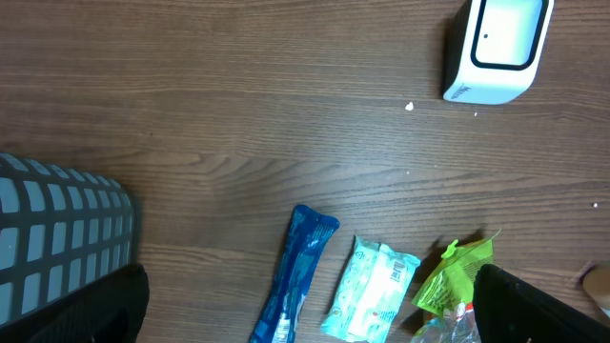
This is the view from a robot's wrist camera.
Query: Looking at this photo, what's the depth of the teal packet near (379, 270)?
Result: 14.7 in
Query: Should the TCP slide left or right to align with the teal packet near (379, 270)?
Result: Right
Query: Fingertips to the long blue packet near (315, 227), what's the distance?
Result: 11.2 in
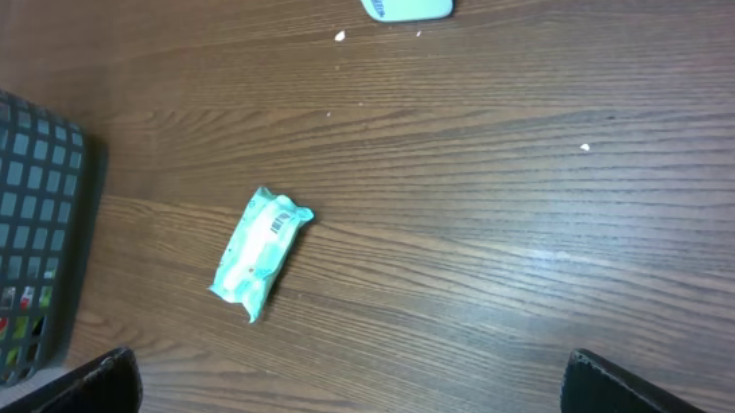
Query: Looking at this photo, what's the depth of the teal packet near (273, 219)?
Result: 17.4 in
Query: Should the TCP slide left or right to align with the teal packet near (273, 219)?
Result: Left
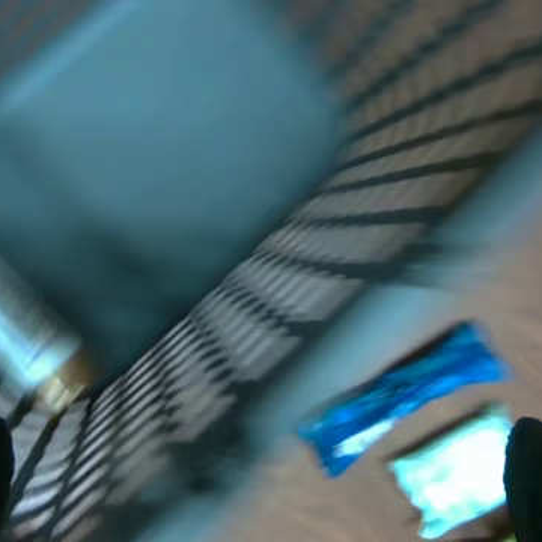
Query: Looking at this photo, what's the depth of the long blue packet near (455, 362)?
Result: 17.8 in
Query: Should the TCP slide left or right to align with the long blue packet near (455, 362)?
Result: Right
